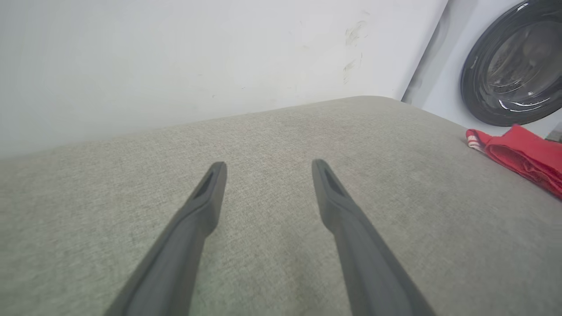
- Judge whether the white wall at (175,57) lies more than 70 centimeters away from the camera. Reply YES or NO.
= NO
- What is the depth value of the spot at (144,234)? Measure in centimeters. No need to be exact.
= 14
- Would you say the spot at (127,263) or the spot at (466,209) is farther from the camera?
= spot at (466,209)
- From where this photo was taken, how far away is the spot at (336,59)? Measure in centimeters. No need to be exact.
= 62
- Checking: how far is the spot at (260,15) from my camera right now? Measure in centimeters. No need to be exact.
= 43
